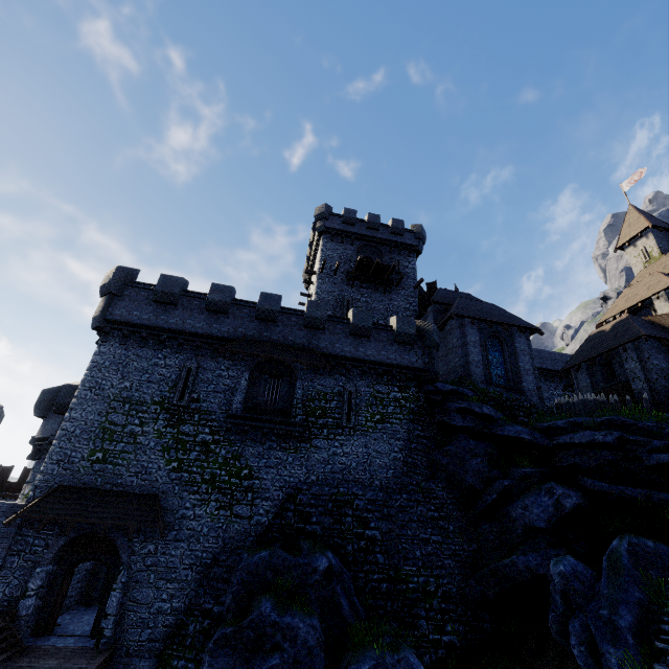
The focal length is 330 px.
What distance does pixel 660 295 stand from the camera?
27609 mm

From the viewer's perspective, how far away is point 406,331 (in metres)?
21.9

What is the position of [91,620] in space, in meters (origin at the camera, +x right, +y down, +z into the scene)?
(-11.58, 13.62, 15.94)

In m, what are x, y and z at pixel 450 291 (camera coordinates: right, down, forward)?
(10.77, -4.05, 31.20)

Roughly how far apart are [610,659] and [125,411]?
821 inches

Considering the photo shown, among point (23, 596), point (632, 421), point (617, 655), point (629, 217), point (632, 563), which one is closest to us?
point (617, 655)

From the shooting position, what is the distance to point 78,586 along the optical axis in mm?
17484

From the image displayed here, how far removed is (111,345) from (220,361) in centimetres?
592

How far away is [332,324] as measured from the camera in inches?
853

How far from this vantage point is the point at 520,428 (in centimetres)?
1891

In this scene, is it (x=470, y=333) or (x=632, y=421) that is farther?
(x=470, y=333)

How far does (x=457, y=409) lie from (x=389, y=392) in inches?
159

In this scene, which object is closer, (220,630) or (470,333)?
(220,630)

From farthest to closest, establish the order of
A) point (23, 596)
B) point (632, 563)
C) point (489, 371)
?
1. point (489, 371)
2. point (23, 596)
3. point (632, 563)

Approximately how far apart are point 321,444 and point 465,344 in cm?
1228

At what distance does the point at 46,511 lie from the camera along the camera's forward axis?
47.2 ft

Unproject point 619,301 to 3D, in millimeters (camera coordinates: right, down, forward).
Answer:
(27104, -3133, 31828)

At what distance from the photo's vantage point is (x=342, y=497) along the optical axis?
17234 mm

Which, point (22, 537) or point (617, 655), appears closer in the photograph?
point (617, 655)

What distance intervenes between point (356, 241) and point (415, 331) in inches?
584

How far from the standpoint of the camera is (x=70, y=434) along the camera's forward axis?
16406 mm

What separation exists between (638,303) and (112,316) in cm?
4029

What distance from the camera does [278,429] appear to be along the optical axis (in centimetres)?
1806
